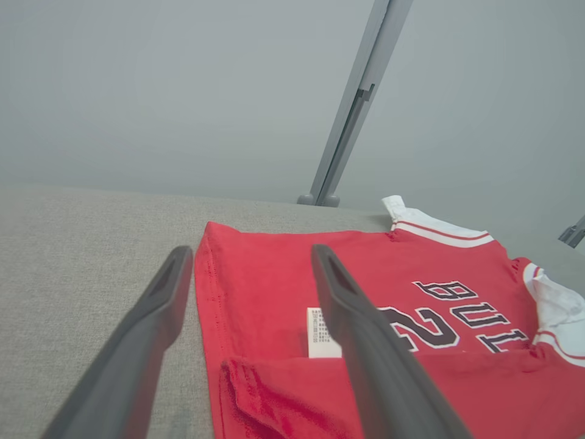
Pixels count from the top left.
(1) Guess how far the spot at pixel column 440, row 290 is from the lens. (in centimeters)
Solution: Estimated at 32 centimeters.
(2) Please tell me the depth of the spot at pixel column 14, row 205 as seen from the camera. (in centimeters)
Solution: Approximately 27 centimeters.
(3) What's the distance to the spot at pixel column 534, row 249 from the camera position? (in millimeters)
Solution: Approximately 506 millimeters.
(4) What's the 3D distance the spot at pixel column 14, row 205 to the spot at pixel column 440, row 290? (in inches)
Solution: Roughly 17 inches.
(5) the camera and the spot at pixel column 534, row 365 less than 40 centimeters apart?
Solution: Yes
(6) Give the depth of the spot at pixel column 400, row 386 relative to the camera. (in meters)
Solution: I'd say 0.06 meters.
